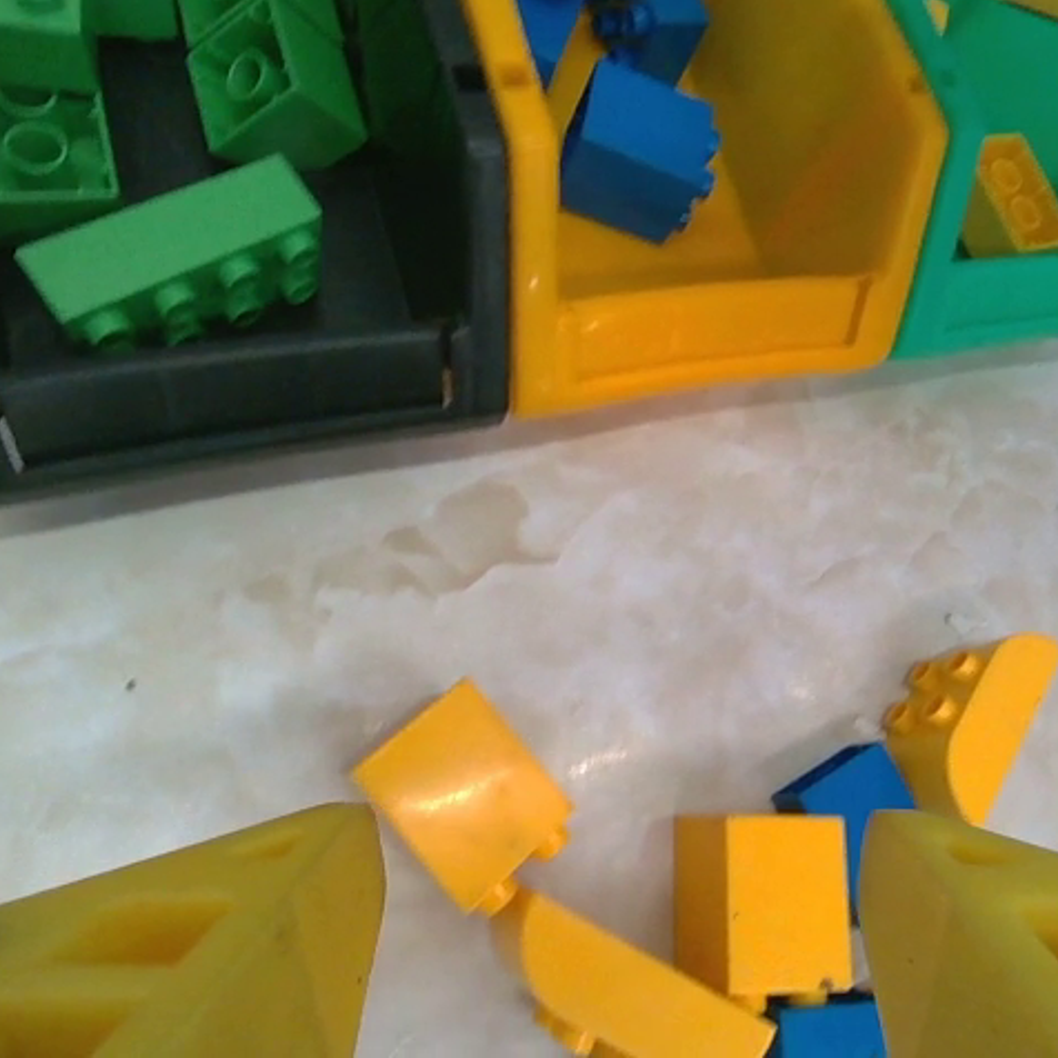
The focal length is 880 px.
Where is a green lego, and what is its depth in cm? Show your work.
Pixel: (216, 247)
Opposite edges: (55, 313), (320, 218)
Span in pixels = √((320 - 55)² + (313 - 218)²) = 282 px
Actual span ≈ 6.3 cm
Distance from the camera = focal length × actual span / span in pixels = 880 × 6.3 / 282 = 19.7 cm
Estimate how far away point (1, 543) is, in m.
0.199
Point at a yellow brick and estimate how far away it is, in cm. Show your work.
Pixel: (759, 892)
Opposite edges: (763, 816), (763, 1003)
Span in pixels = 1003 - 816 = 187 px
Actual span ≈ 4.0 cm
Distance from the camera = focal length × actual span / span in pixels = 880 × 4.0 / 187 = 18.8 cm
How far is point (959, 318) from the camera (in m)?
0.269
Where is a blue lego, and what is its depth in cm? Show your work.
Pixel: (641, 145)
Opposite edges: (569, 127), (712, 184)
Span in pixels = √((712 - 569)² + (184 - 127)²) = 154 px
Actual span ≈ 4.4 cm
Distance from the camera = focal length × actual span / span in pixels = 880 × 4.4 / 154 = 25.1 cm
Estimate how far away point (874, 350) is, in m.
0.259
